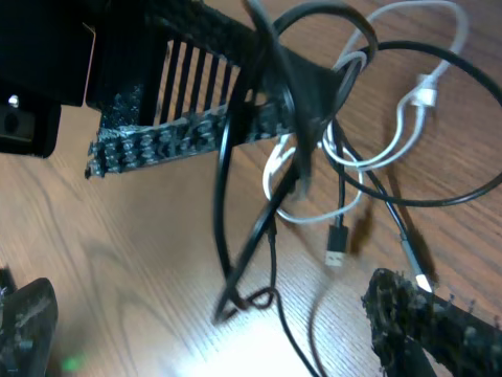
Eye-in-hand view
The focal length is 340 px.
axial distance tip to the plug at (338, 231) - 181 mm.
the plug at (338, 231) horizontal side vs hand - Right.
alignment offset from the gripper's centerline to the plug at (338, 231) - Right by 118 mm and down by 87 mm.
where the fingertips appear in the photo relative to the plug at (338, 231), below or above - Below.
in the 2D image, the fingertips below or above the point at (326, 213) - Below.
